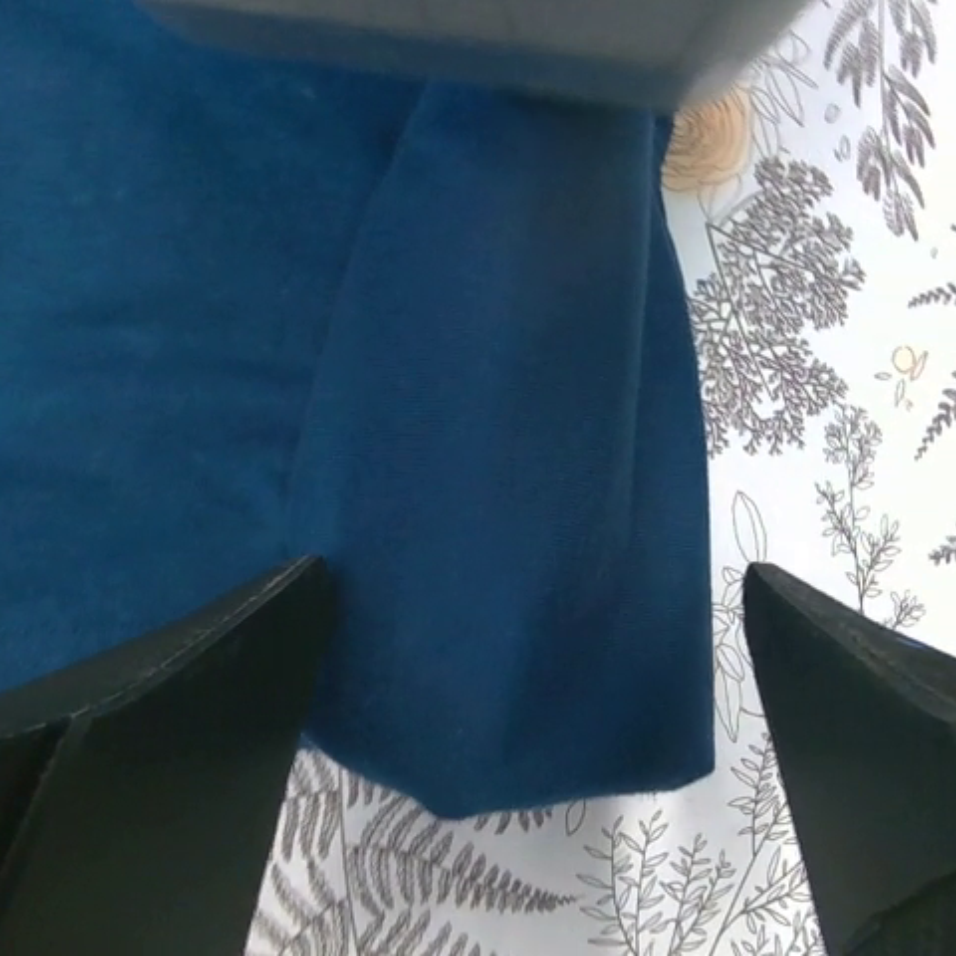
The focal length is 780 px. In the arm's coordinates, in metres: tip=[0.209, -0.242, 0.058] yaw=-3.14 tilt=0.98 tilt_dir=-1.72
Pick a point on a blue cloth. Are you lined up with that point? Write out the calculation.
Blue cloth: pixel (257, 313)
Going straight down, the gripper lands at: (532, 579)
Error right in the image: about -0.057 m
Error up in the image: about 0.058 m
Image right, in the arm's axes = (cos(yaw), sin(yaw)) = (cos(-3.14), sin(-3.14)) = (-1.000, -0.002)
Image up, in the arm's axes = (-sin(yaw), cos(yaw)) = (0.002, -1.000)
Move = error right * image right + error up * image up = -0.057 * (-1.000, -0.002) + 0.058 * (0.002, -1.000) = (0.057, -0.058) m
Goal = tip + move = (0.209, -0.242) + (0.057, -0.058) = (0.266, -0.300) m
Distance to move = sqrt(0.057^2 + (-0.058)^2) = 0.081 m
Lined up (within 0.02 m)? 0.081 >= 0.02, so no
